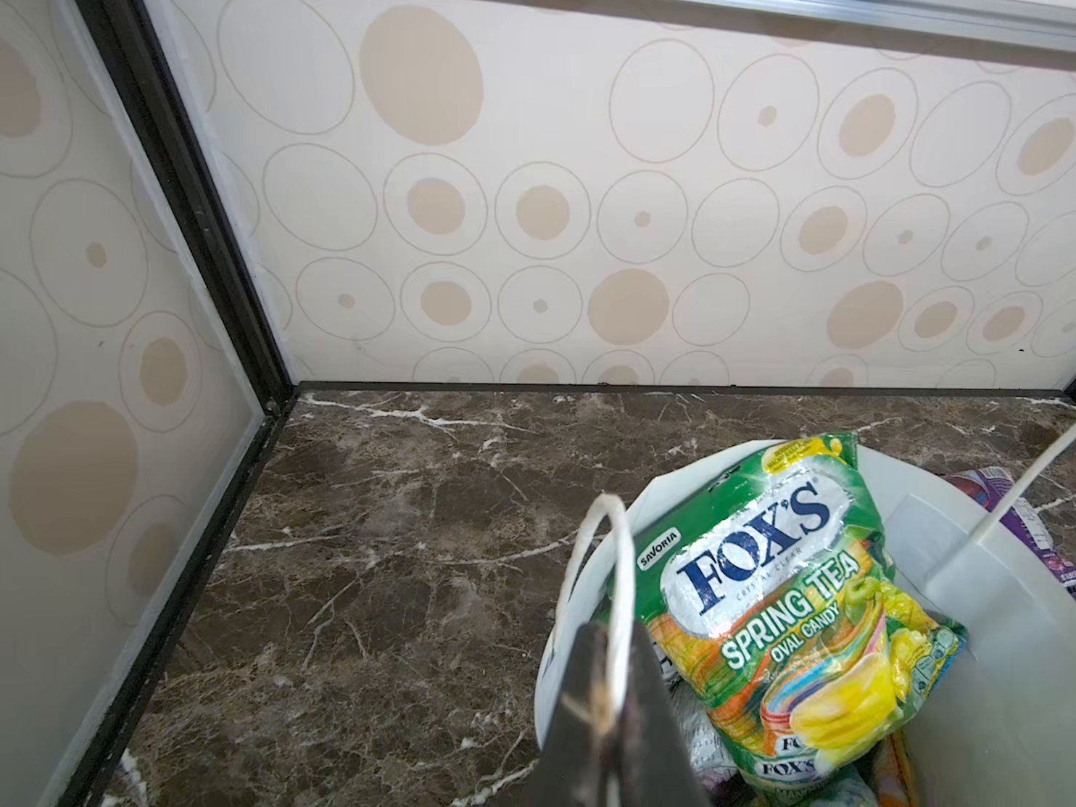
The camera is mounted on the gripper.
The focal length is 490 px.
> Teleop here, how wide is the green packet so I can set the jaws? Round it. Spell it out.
Four inches.
